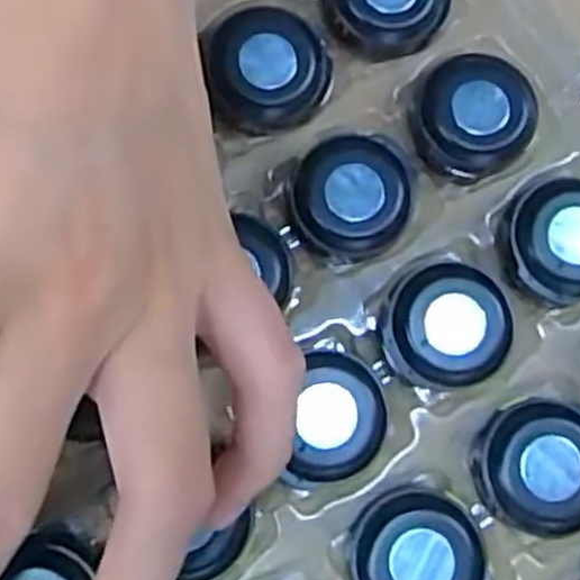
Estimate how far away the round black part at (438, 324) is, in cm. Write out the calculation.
Edges: (379, 326), (512, 325)
True span: about 3.1 cm
Span in the image = sqrt((512 - 379)^2 + (326 - 325)^2) = 133 px
Focal length: about 860 px
Depth = focal length * true span / span in the image = 860 * 3.1 / 133 = 20.0 cm
